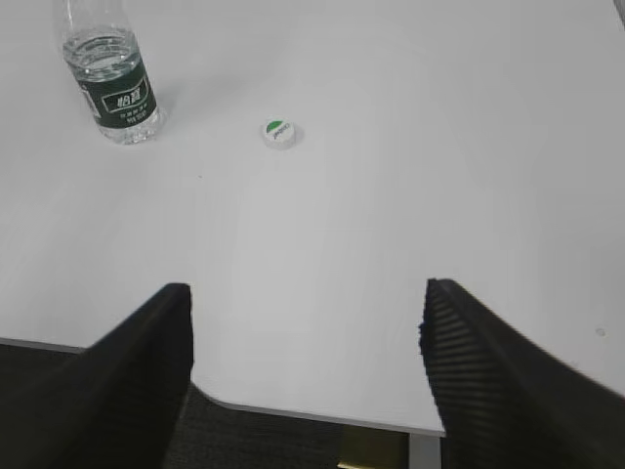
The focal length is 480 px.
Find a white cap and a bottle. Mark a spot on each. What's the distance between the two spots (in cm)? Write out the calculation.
White cap: pixel (278, 132), depth: about 45.4 cm
Bottle: pixel (96, 38), depth: about 37.2 cm
Offset in the image plane: about 14.6 cm
Depth offset = 45.4 - 37.2 = 8.2 cm
Straight-line distance = sqrt(offset in the image plane^2 + depth offset^2) = sqrt(14.6^2 + 8.2^2) = 16.7 cm
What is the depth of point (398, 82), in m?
0.515
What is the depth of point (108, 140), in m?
0.457
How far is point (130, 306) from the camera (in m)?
0.363
